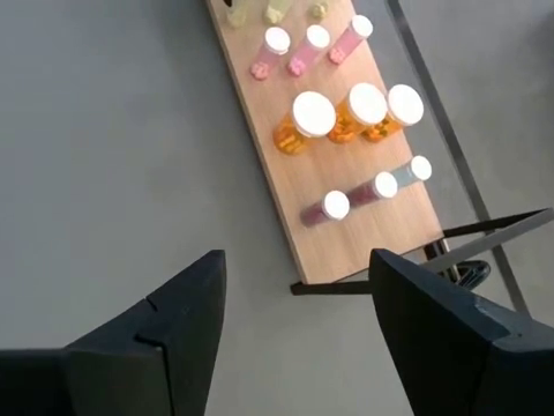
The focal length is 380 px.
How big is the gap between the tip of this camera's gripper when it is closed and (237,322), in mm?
308

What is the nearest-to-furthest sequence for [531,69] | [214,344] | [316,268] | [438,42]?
1. [214,344]
2. [316,268]
3. [438,42]
4. [531,69]

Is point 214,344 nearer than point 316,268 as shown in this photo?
Yes

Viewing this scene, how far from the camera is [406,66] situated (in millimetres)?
1727

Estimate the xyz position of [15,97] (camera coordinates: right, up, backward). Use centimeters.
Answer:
(-26.3, 11.1, -36.7)

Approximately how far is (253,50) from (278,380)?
1.203 ft

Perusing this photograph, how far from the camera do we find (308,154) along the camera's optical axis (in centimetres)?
42.0

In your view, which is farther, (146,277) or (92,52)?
(92,52)

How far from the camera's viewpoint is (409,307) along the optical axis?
8.6 centimetres

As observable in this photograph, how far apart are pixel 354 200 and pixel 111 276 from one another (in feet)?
0.86

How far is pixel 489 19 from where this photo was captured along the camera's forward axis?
2.04 meters

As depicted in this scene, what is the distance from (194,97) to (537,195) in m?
1.96

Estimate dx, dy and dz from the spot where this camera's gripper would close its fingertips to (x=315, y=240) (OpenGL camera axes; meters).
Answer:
(0.032, -0.016, -0.288)

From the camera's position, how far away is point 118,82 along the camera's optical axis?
40.9cm

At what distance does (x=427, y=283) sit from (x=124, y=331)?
0.06 meters

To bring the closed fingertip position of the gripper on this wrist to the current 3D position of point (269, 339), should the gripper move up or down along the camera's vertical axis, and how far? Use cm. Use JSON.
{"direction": "down", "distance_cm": 12.3}

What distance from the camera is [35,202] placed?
35.2cm

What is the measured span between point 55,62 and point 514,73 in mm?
2249

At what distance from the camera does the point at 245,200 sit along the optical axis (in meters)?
0.43

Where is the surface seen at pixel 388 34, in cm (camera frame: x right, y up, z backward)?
(51.5, 80.4, -173.4)

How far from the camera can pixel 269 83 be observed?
42.5 centimetres

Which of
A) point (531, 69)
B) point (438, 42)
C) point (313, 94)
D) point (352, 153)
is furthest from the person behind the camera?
point (531, 69)

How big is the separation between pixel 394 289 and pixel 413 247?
0.37 m

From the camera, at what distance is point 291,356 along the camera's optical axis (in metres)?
0.41

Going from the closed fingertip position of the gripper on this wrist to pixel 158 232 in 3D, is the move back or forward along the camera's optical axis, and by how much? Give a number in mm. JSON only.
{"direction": "forward", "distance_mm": 279}

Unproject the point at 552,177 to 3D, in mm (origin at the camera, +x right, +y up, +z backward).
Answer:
(1394, 154, -1904)

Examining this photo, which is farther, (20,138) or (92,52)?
(92,52)
